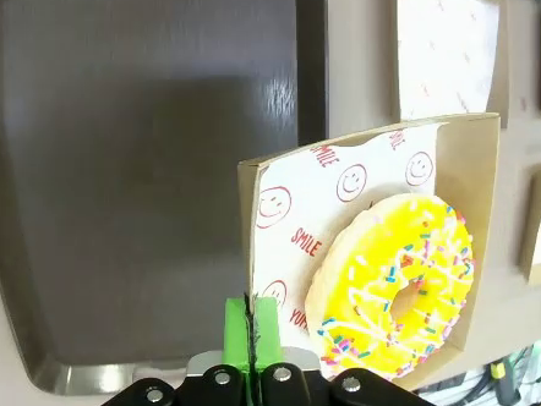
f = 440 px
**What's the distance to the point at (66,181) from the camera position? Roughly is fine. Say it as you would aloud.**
Thirteen inches

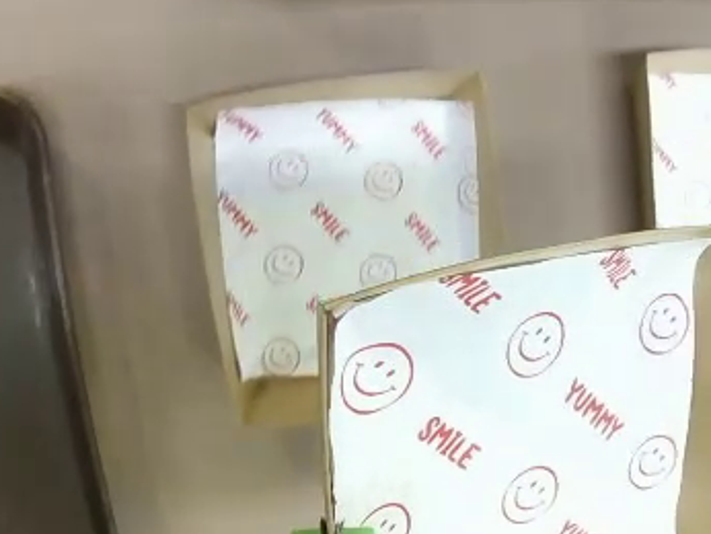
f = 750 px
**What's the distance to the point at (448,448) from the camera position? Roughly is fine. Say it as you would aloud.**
Seven inches

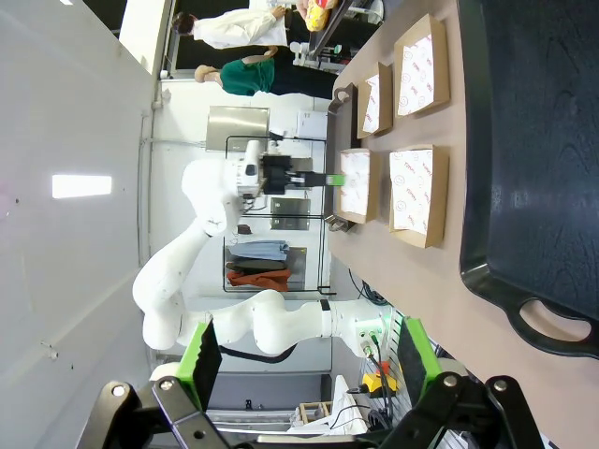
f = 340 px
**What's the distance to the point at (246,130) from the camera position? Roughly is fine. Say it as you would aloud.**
One hundred sixty-two inches

